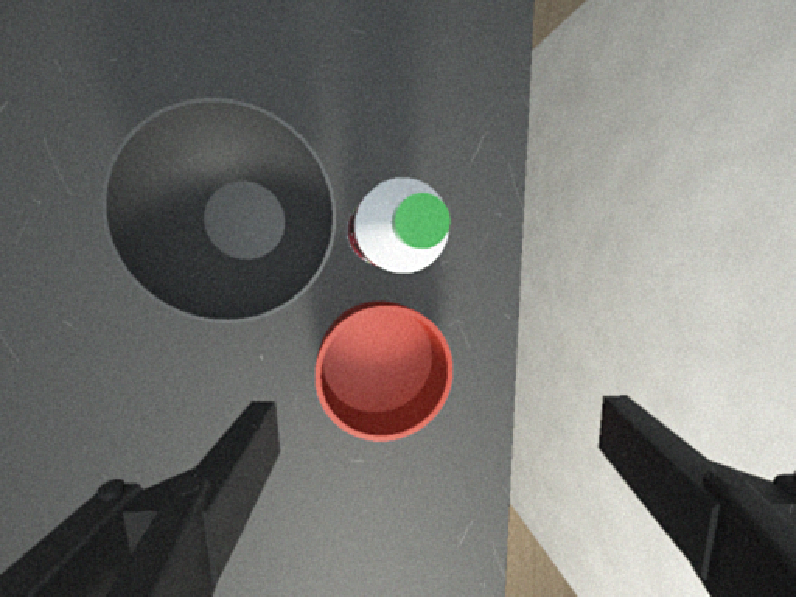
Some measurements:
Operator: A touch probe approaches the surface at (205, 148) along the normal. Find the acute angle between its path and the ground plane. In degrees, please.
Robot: 33
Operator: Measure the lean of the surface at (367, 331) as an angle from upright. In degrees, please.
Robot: 90
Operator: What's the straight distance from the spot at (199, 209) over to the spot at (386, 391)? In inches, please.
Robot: 9.3
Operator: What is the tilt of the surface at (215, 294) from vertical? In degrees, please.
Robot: 27
